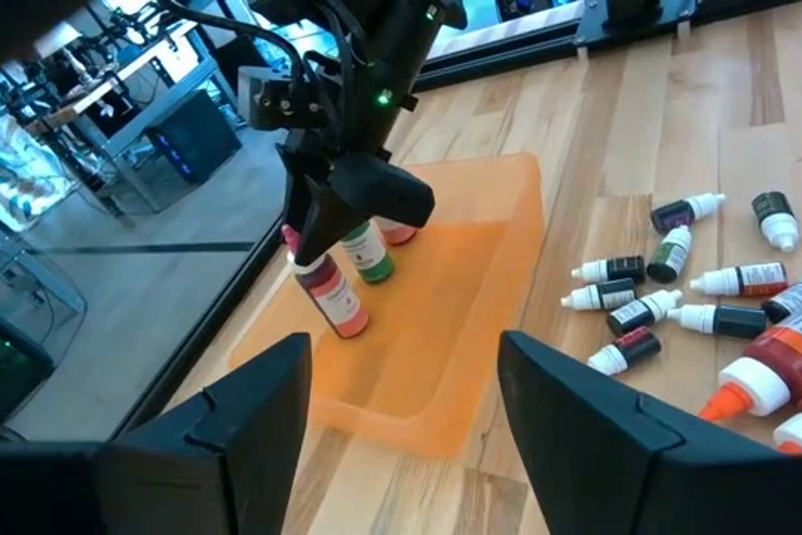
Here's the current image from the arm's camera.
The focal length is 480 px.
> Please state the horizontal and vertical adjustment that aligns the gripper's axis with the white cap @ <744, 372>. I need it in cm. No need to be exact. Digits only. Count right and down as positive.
[18, 8]
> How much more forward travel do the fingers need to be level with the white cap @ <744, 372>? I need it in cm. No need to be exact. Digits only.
12
